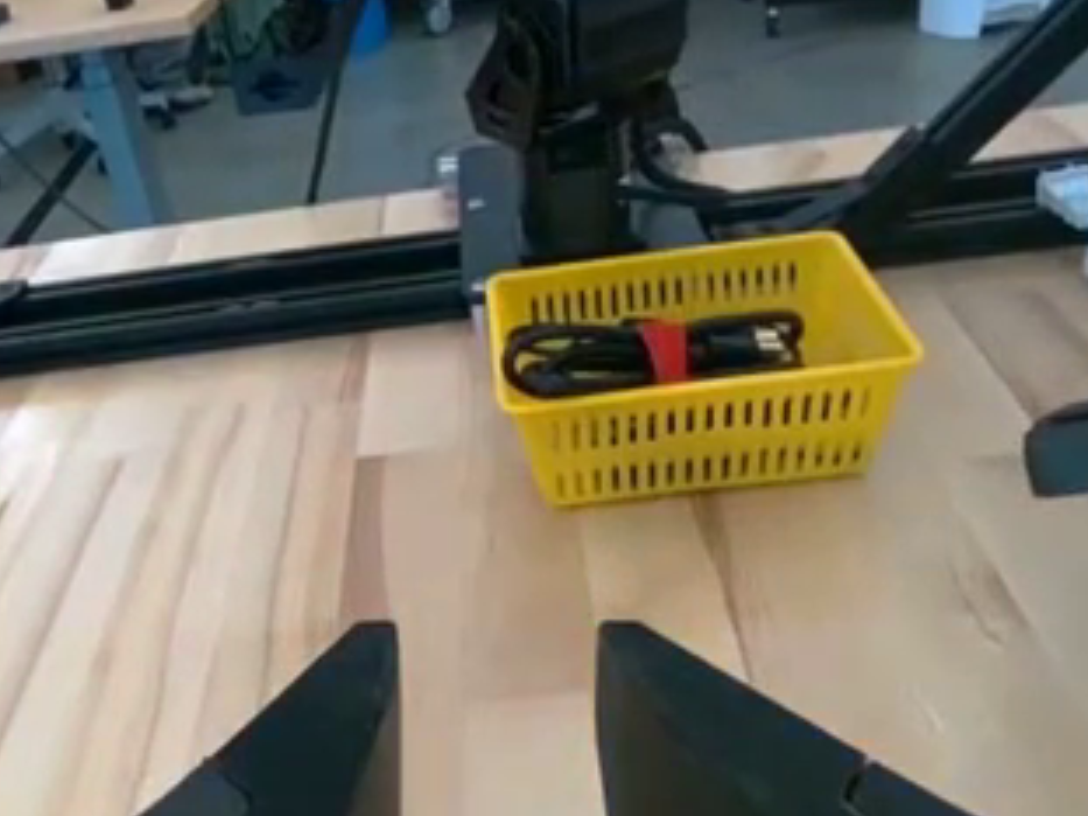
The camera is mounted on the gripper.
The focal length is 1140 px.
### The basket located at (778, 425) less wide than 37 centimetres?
yep

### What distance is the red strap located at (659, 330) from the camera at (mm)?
About 435 millimetres.

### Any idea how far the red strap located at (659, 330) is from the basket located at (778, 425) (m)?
My estimate is 0.057 metres.

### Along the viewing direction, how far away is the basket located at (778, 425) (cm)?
About 42.0 centimetres.

